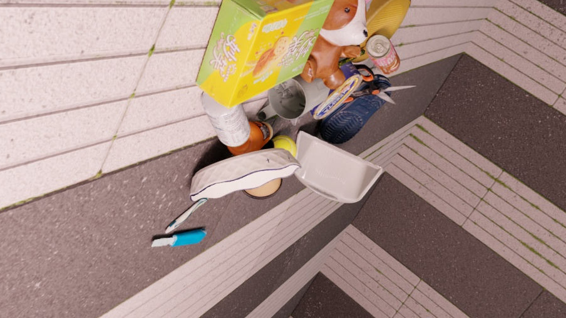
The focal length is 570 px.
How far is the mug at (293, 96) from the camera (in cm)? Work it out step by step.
Opposite edges: (259, 120), (320, 79)
Real span across the view ~ 14.2 cm
Span in pixels = sqrt((320 - 259)**2 + (120 - 79)**2) = 73 px
Distance from the camera = focal length * real span / span in pixels = 570 * 14.2 / 73 = 110.9 cm
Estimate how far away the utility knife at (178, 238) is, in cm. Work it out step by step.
Opposite edges: (151, 243), (206, 234)
Real span across the view ~ 11.1 cm
Span in pixels = sqrt((206 - 151)**2 + (243 - 234)**2) = 56 px
Distance from the camera = focal length * real span / span in pixels = 570 * 11.1 / 56 = 113.0 cm
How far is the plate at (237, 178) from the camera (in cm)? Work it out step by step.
Opposite edges: (189, 190), (298, 161)
Real span across the view ~ 20.3 cm
Span in pixels = sqrt((298 - 189)**2 + (190 - 161)**2) = 113 px
Distance from the camera = focal length * real span / span in pixels = 570 * 20.3 / 113 = 102.4 cm
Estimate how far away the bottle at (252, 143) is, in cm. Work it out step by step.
Opposite edges: (264, 122), (235, 155)
Real span across the view ~ 8.4 cm
Span in pixels = sqrt((264 - 235)**2 + (155 - 122)**2) = 44 px
Distance from the camera = focal length * real span / span in pixels = 570 * 8.4 / 44 = 108.8 cm
